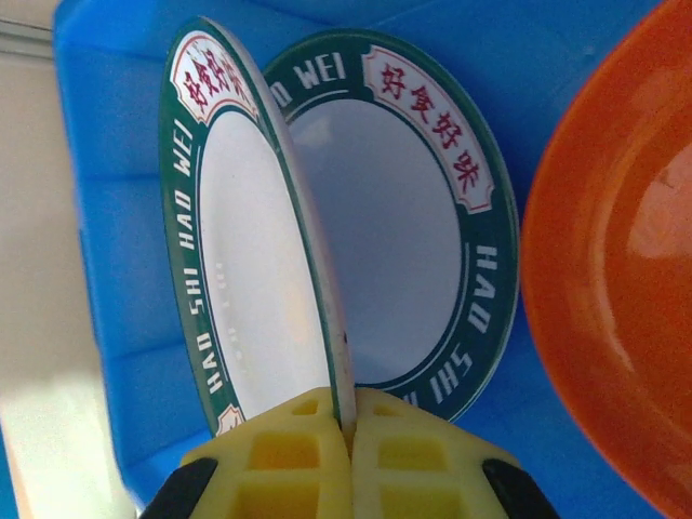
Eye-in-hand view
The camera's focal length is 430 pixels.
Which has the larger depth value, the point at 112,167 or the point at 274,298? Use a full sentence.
Comparing the point at 112,167 with the point at 274,298, the object at greater depth is the point at 112,167.
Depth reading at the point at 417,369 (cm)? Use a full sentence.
From where the picture was taken, the point at 417,369 is about 17.2 centimeters away.
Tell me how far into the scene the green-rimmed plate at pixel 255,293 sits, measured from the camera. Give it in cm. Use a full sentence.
The distance between the lens and the green-rimmed plate at pixel 255,293 is 17.5 centimeters.
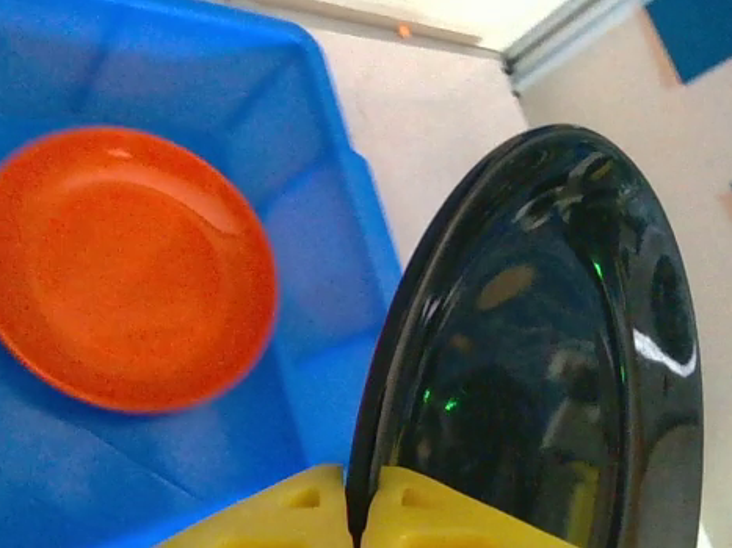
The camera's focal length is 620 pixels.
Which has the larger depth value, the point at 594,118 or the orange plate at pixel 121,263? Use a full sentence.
Comparing the point at 594,118 with the orange plate at pixel 121,263, the object at greater depth is the point at 594,118.
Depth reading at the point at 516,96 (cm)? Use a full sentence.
From where the picture was taken, the point at 516,96 is about 73.1 centimeters away.
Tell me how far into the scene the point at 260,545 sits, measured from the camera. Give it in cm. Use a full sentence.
The distance between the lens and the point at 260,545 is 7.1 centimeters.
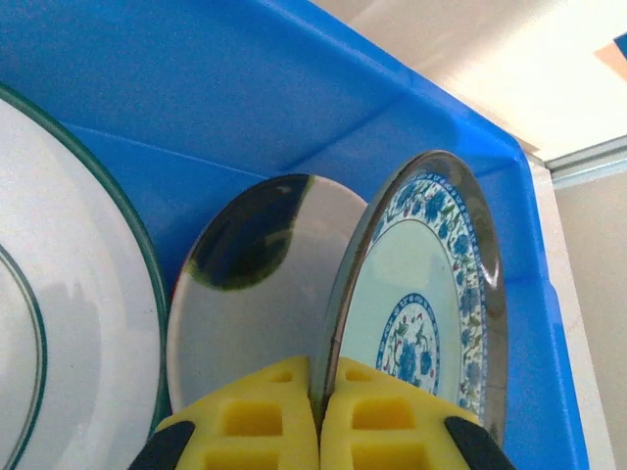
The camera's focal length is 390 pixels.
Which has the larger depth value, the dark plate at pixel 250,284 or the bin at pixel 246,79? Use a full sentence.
Comparing the dark plate at pixel 250,284 with the bin at pixel 246,79, the object at greater depth is the dark plate.
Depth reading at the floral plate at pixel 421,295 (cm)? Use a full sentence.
From where the picture was taken, the floral plate at pixel 421,295 is about 14.9 centimeters away.
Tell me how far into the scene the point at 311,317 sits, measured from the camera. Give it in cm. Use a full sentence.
The distance between the lens and the point at 311,317 is 17.5 centimeters.
